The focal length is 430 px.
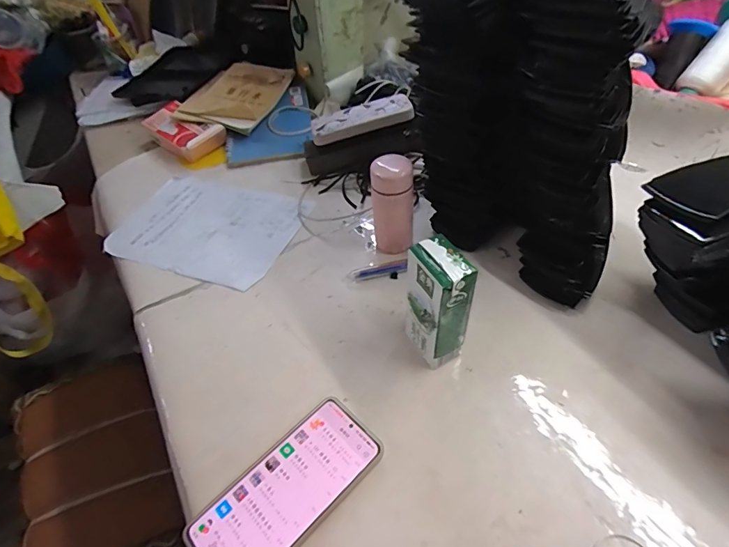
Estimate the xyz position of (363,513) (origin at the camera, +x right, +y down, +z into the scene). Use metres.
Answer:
(-0.001, 0.198, 0.358)

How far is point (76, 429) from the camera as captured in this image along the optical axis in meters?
0.658

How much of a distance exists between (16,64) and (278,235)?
2.922 ft

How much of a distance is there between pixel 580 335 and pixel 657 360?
74 millimetres

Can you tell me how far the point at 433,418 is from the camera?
41.3cm

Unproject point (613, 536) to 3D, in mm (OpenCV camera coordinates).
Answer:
(193, 203, 335)

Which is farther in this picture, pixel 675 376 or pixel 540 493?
pixel 675 376

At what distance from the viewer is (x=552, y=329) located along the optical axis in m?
0.461

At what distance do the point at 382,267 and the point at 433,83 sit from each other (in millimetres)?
221

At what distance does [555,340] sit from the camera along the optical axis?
1.482 feet

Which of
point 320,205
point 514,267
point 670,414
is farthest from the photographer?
point 320,205

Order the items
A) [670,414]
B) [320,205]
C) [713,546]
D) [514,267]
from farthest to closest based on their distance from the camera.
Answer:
[320,205] → [514,267] → [670,414] → [713,546]

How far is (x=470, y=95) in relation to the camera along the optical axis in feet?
1.537

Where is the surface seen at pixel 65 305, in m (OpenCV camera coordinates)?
(-0.604, 0.064, 0.873)

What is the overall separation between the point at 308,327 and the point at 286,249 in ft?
0.445

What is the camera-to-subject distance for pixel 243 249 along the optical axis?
1.916ft

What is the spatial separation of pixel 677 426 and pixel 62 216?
1109mm

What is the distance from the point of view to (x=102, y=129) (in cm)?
87.5

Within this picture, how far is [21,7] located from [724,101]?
4.783 feet

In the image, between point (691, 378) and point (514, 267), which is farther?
point (514, 267)

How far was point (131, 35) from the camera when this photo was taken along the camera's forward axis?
1014 mm

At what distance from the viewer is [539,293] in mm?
494
